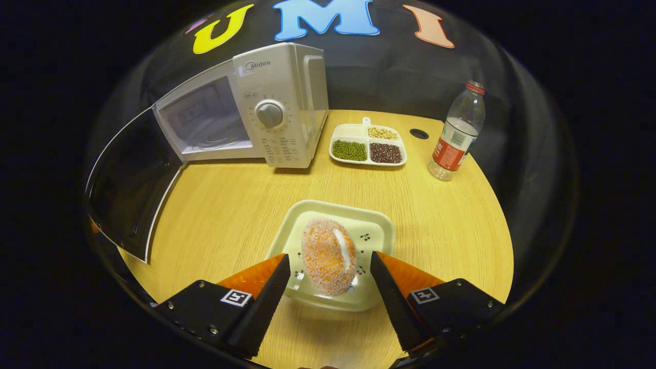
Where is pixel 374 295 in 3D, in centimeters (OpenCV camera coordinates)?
(5.5, 14.7, 15.0)

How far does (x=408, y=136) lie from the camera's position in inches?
14.41

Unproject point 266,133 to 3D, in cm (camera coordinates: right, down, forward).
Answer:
(-9.6, -9.4, 22.4)

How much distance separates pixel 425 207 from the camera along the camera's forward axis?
23.1 cm

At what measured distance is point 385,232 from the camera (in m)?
0.206

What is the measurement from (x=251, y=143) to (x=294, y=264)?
9.93 inches

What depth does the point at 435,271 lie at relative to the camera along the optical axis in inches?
6.30

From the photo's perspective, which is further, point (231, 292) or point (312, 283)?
point (312, 283)

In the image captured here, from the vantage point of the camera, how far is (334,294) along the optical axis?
0.462 feet

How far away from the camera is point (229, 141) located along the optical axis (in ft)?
1.009

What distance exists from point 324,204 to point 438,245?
18.6 centimetres

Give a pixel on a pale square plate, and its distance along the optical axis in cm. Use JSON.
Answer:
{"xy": [376, 233], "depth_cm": 20.9}

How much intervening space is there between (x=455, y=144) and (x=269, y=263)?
12.13 inches

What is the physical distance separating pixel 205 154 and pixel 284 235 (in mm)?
314

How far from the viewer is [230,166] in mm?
326

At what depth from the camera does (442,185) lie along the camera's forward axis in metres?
0.258

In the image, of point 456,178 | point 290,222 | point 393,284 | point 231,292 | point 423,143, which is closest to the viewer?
point 231,292
